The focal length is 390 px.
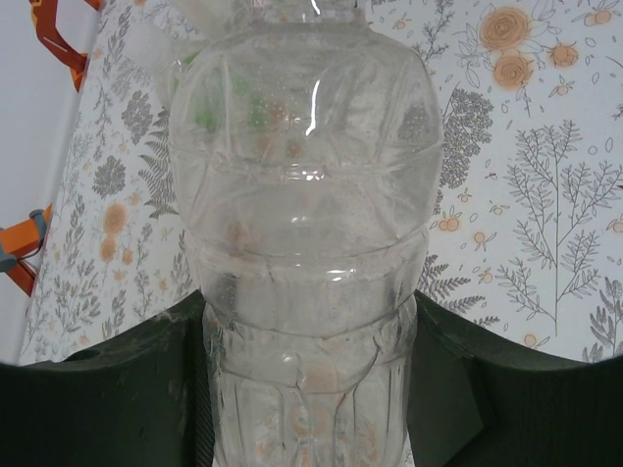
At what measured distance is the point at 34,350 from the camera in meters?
0.530

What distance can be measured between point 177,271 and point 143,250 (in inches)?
2.40

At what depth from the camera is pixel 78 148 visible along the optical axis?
1.793ft

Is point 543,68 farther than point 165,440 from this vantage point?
Yes

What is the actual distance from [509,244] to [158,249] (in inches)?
14.89

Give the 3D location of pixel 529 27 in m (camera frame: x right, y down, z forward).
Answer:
(0.187, -0.177, 0.330)

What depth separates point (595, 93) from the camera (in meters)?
0.304

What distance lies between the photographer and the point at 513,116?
32.5 centimetres

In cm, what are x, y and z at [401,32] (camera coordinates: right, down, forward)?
(8.8, -19.6, 37.5)

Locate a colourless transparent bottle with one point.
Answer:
(306,224)

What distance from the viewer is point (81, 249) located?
518 millimetres

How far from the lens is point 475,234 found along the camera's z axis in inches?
12.82

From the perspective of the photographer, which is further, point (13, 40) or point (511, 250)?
point (13, 40)

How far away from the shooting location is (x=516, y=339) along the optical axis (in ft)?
0.997

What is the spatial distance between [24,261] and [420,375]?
0.654 metres

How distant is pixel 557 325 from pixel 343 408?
0.886 feet

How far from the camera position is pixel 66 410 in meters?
0.050

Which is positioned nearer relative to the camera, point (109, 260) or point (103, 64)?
point (109, 260)
